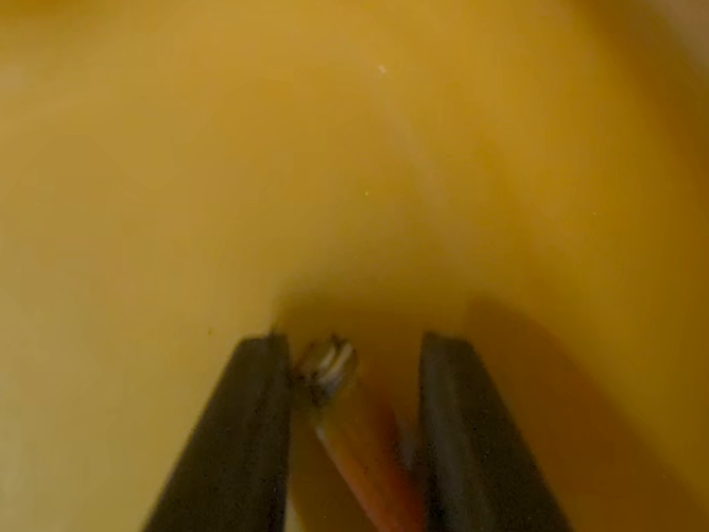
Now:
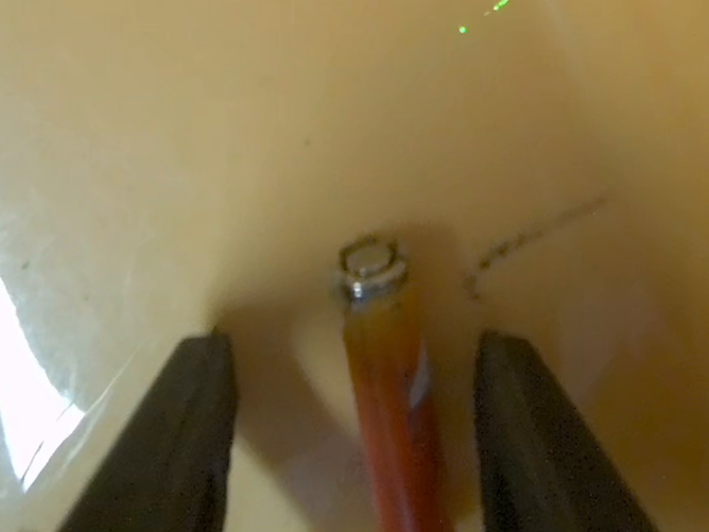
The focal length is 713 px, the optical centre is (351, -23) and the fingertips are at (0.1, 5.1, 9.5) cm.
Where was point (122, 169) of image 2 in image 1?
[21, 356]
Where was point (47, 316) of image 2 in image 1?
out of view
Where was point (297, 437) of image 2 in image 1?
out of view
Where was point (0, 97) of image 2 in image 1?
out of view
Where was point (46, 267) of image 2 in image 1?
out of view
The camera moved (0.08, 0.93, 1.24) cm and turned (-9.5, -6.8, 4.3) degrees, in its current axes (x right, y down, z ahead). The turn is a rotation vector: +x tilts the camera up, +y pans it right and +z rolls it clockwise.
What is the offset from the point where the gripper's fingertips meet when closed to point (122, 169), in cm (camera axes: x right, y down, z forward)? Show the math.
Same point in image 1: (21, 356)
Lens distortion: small, but non-square pixels can throw off triangulation
Depth by eye: about 9.4 cm
Right of the camera = (x - centre x) * depth / focal length = (122 - 351) * 9.4 / 713 = -3.0 cm
Down from the camera = (y - centre y) * depth / focal length = (169 - (-23)) * 9.4 / 713 = 2.5 cm
From the fingertips = (right, down, depth) - fingertips = (-3.0, 2.5, 9.4) - (0.1, 5.1, 9.5) = (-3.1, -2.6, -0.1) cm
Between the fingers? no
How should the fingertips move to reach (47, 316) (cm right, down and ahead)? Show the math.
Same point in image 1: out of view, so can't triangulate
Depth by eye: about 9.7 cm
Right of the camera: about -4.1 cm
Down from the camera: about 4.3 cm
From the fingertips = (right, down, depth) - fingertips = (-4.1, 4.3, 9.7) - (0.1, 5.1, 9.5) = (-4.2, -0.8, 0.2) cm
Between the fingers? maybe
